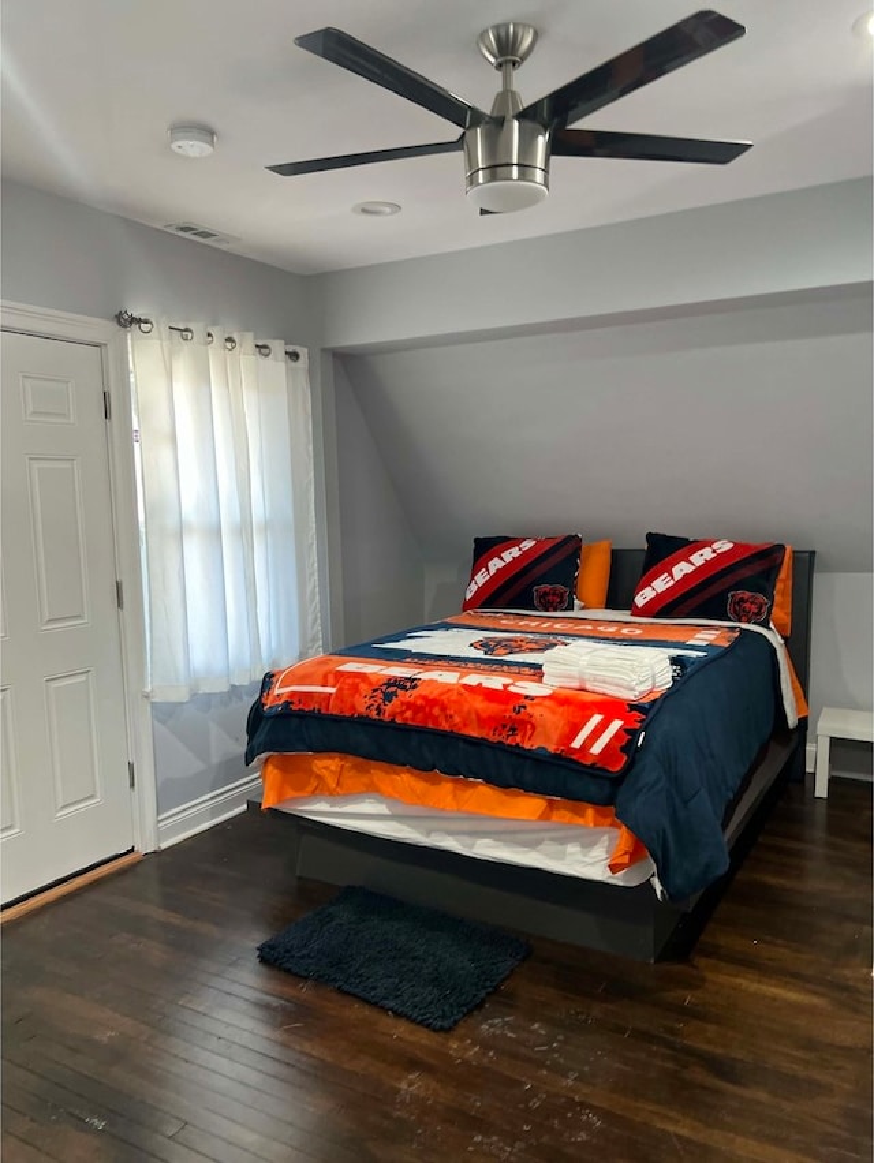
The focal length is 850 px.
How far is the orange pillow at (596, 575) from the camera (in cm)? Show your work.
Opposite edges: (599, 540), (590, 610)
Physical size ≈ 35.4 cm
Size in pixels = √((599 - 590)² + (610 - 540)²) = 71 px
Distance = focal length · physical size / size in pixels = 850 · 35.4 / 71 = 423.8 cm
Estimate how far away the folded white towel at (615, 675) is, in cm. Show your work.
Opposite edges: (541, 665), (672, 677)
Physical size ≈ 40.2 cm
Size in pixels = √((672 - 541)² + (677 - 665)²) = 132 px
Distance = focal length · physical size / size in pixels = 850 · 40.2 / 132 = 258.9 cm
